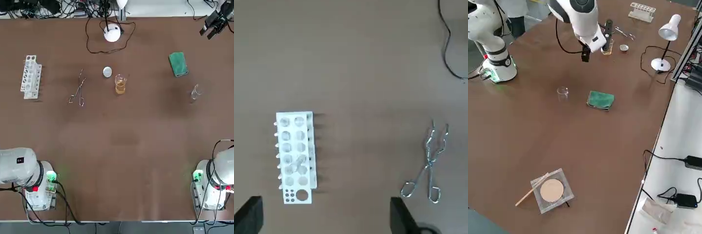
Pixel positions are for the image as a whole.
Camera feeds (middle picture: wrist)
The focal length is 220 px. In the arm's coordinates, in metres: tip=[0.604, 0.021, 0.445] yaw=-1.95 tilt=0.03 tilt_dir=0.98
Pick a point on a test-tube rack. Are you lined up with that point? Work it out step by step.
Test-tube rack: pixel (296, 157)
Where the gripper would land: (343, 128)
Offset right in the image ≈ -0.111 m
Offset up in the image ≈ -0.058 m
Image right, in the arm's axes = (cos(yaw), sin(yaw)) = (cos(-1.95), sin(-1.95)) = (-0.370, -0.929)
Image up, in the arm's axes = (-sin(yaw), cos(yaw)) = (0.929, -0.370)
Move = offset right · image right + offset up · image up = -0.111 · (-0.370, -0.929) + (-0.058) · (0.929, -0.370) = (-0.013, 0.125) m
Goal = tip + move = (0.604, 0.021) + (-0.013, 0.125) = (0.591, 0.146) m
Length of the move = √((-0.013)² + 0.125²) = 0.126 m
Lined up (within 0.02 m)? 0.126 ≥ 0.02, so no
